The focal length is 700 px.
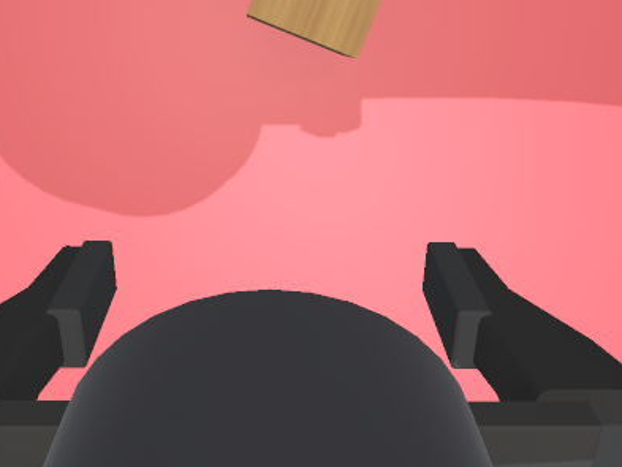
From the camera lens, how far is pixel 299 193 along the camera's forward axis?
0.734ft

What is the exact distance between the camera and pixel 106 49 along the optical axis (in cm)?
20.5

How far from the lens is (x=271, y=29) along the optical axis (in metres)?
0.208

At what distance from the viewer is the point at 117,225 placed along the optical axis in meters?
0.221

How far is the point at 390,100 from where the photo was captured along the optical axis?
0.218 meters

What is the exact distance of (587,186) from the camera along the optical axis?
0.232 metres

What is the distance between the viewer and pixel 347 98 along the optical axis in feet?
0.711

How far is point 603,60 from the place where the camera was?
22.1cm

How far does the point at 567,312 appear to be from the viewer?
0.803 ft
